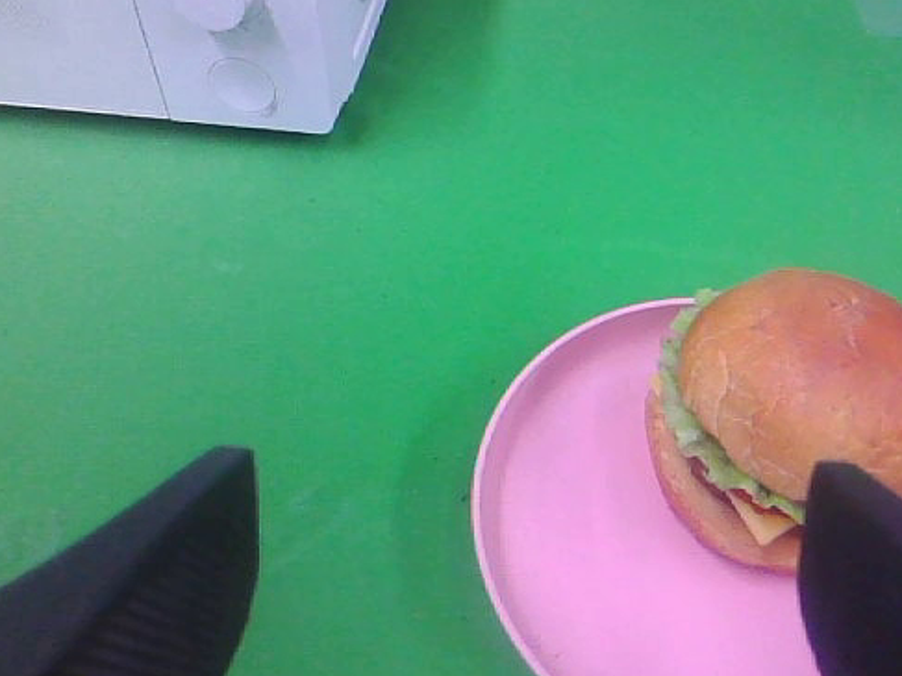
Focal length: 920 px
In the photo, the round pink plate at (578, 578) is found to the right of the gripper.
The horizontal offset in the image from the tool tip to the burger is 3.6in right.
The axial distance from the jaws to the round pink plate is 7.8in.
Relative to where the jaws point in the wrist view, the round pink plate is 6.7in down.
